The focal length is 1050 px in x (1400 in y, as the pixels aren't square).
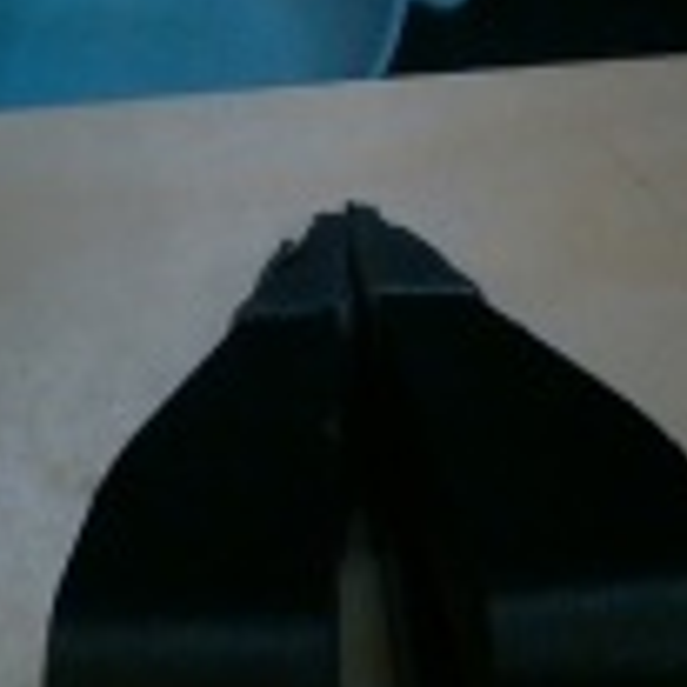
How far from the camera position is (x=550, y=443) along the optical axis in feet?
0.302

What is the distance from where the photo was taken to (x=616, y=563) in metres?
0.077

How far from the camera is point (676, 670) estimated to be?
0.074 m

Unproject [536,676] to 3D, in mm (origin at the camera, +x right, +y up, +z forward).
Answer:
(13, -17, 74)

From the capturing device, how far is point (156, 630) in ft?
0.242

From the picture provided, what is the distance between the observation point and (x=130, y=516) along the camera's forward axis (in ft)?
0.274

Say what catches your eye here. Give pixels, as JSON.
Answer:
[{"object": "wooden box", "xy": [43, 403]}]

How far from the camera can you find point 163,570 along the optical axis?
7.8 cm

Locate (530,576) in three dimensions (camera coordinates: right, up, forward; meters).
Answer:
(0.013, -0.012, 0.077)

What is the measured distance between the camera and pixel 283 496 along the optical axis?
0.284 ft

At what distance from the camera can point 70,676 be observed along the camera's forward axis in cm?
7.2
